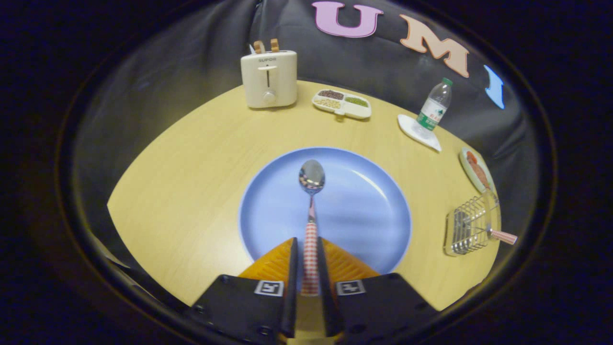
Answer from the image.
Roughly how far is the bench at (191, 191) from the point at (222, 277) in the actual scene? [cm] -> Roughly 20.2 centimeters.
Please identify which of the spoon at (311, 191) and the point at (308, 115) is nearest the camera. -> The spoon at (311, 191).
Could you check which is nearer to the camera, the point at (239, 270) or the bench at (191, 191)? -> The point at (239, 270).
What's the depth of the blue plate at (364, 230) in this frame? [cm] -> Roughly 18.1 centimeters.
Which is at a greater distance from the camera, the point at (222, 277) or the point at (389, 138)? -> The point at (389, 138).
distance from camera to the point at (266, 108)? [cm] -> Roughly 35.0 centimeters.
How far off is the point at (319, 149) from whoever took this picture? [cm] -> Roughly 23.0 centimeters.
